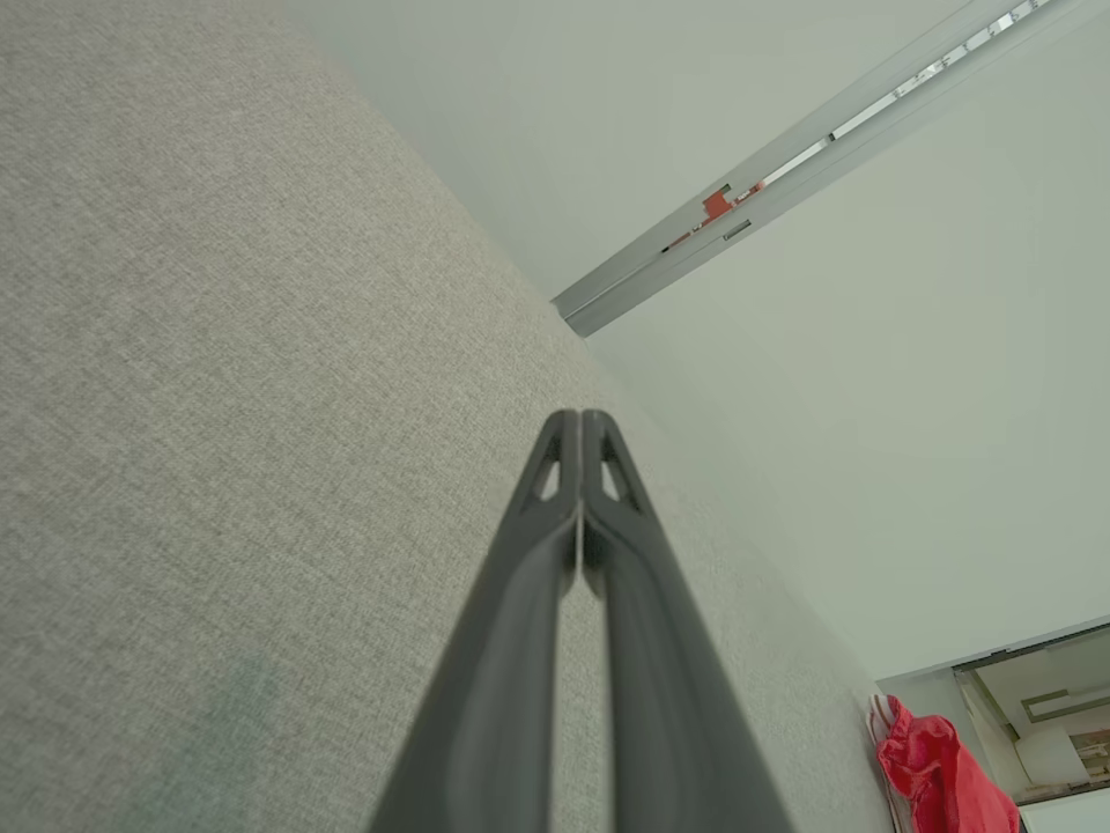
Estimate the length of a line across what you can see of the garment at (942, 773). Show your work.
Actual size ~ 6.5 cm
Endpoints: (908, 800), (969, 752)
Size in the image = sqrt((969 - 908)**2 + (800 - 752)**2) = 78 px
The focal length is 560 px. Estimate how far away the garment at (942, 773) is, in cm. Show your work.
Depth = focal length * actual size / size in the image = 560 * 6.5 / 78 = 46.7 cm
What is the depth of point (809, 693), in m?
0.45
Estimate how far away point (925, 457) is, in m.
0.82
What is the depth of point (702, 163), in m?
0.65
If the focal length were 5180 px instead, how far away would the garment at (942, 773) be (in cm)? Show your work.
Depth = focal length * actual size / size in the image = 5180 * 6.5 / 78 = 431.7 cm
